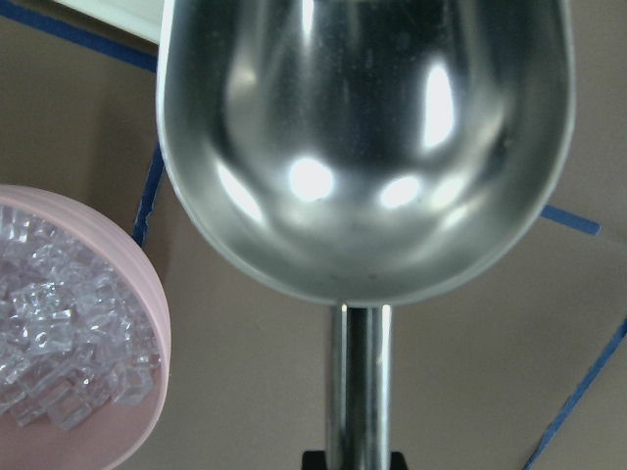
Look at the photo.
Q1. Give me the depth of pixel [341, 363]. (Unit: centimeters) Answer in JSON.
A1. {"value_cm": 10.8}

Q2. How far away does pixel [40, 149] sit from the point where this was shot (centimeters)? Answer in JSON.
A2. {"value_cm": 30.7}

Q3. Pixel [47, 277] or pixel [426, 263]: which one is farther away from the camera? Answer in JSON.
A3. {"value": "pixel [47, 277]"}

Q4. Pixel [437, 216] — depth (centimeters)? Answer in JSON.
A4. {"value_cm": 13.0}

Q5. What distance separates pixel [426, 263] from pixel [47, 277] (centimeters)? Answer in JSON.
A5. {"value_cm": 24.0}

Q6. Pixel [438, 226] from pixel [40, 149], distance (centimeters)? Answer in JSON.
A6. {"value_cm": 28.9}

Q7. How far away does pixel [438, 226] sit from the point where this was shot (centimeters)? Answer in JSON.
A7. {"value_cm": 12.9}

